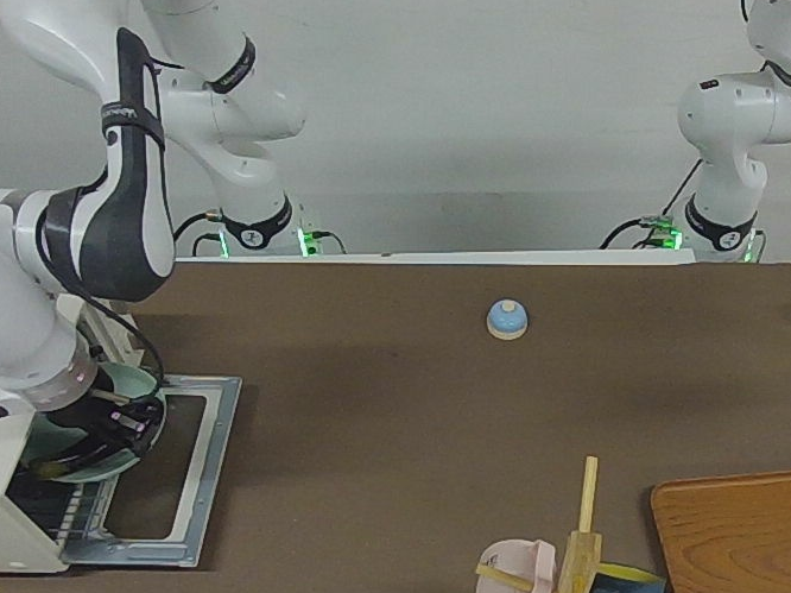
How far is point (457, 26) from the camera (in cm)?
153.8
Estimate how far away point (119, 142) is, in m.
0.665
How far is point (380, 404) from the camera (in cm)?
107.2
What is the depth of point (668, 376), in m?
1.112
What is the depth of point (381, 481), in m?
0.996
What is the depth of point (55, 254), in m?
0.633
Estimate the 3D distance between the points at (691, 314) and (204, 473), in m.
0.776
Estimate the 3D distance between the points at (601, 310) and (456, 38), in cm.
76.8
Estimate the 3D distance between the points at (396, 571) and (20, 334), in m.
0.494
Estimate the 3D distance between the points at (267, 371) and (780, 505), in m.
0.758
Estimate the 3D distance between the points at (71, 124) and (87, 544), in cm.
122.7
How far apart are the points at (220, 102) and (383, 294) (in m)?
0.367
